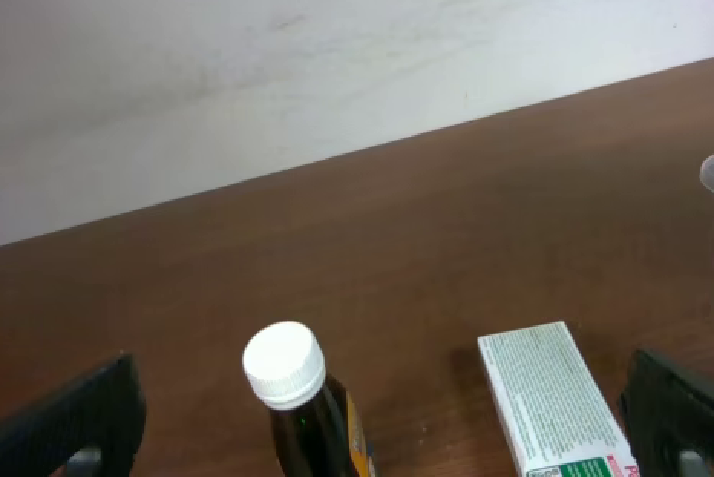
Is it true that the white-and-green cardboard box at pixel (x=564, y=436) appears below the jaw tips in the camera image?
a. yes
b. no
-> a
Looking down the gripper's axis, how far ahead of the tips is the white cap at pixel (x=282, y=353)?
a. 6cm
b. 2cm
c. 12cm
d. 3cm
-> a
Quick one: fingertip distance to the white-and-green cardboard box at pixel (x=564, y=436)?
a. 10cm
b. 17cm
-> b
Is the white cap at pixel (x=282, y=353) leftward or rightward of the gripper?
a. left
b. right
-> a
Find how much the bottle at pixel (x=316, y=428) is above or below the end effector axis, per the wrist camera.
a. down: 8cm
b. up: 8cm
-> a
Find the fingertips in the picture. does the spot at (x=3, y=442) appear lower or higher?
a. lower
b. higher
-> a
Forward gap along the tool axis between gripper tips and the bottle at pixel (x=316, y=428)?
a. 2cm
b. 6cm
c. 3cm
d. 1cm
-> b
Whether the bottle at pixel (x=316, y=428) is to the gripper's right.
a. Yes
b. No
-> b
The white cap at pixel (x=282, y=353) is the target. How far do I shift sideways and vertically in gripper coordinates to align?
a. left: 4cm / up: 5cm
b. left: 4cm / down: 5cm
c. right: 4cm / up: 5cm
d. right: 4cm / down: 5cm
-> b
